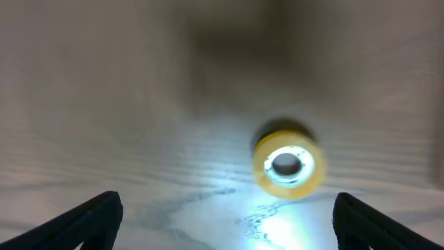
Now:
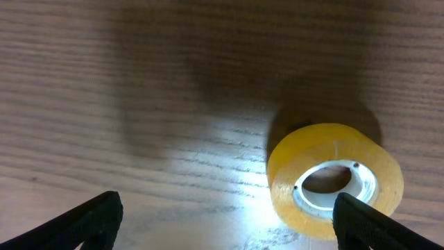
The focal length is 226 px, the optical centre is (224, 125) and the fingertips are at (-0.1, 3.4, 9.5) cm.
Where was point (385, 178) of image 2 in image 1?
[318, 161]
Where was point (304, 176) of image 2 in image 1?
[272, 158]
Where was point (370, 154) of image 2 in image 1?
[308, 146]
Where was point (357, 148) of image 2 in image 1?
[303, 142]
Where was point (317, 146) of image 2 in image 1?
[280, 138]
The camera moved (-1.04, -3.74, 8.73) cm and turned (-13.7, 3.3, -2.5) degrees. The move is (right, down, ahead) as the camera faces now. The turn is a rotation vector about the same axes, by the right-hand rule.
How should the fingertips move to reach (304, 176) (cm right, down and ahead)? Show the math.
Match in image 1: (272, 158)
Lens distortion: small
Corrected for the turn = (272, 158) rotated by (13.7, -3.3, 2.5) degrees = (258, 105)
Parallax in y = 105 - 176 = -71 px
Pixels from centre = 105 - 125 = -20 px
Depth = (focal length * move down - pixels from centre * move ahead) / parallax = (226 * (-3.74) - (-20) * 8.73) / (-71) = (-845.24 - (-174.6)) / (-71) = -670.64 / (-71) = 9.4 cm
Right of the camera = (x - centre x) * depth / focal length = (304 - 224) * 9.4 / 226 = 3.3 cm
Down from the camera = (y - centre y) * depth / focal length = (176 - 125) * 9.4 / 226 = 2.1 cm
Offset = (right, down, depth) - fingertips = (3.3, 2.1, 9.4) - (-0.1, 3.4, 9.5) = (3.4, -1.3, -0.1) cm
Between the fingers? maybe
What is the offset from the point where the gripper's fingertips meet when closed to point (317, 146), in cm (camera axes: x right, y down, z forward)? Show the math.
Match in image 1: (280, 138)
Lens distortion: small
Corrected for the turn = (280, 138) rotated by (13.7, -3.3, 2.5) degrees = (268, 86)
Parallax in y = 86 - 146 = -60 px
Pixels from centre = 86 - 125 = -39 px
Depth = (focal length * move down - pixels from centre * move ahead) / parallax = (226 * (-3.74) - (-39) * 8.73) / (-60) = (-845.24 - (-340.47)) / (-60) = -504.77 / (-60) = 8.4 cm
Right of the camera = (x - centre x) * depth / focal length = (317 - 224) * 8.4 / 226 = 3.5 cm
Down from the camera = (y - centre y) * depth / focal length = (146 - 125) * 8.4 / 226 = 0.8 cm
Offset = (right, down, depth) - fingertips = (3.5, 0.8, 8.4) - (-0.1, 3.4, 9.5) = (3.6, -2.6, -1.1) cm
Between the fingers? no
